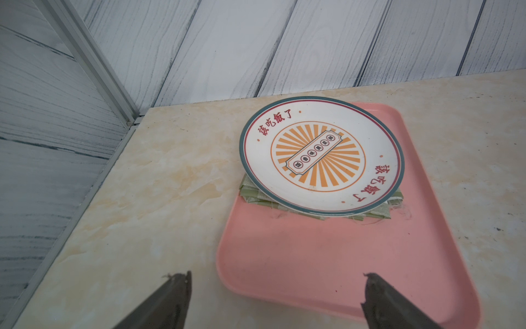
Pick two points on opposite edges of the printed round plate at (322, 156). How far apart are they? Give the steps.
Physical size ≈ 18.7 cm
Edge pixels: (239, 142), (403, 170)
Size in pixels = √((403 − 239)² + (170 − 142)²) = 166 px
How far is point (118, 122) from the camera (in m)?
0.396
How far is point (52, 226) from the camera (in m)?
0.262
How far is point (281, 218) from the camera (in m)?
0.204
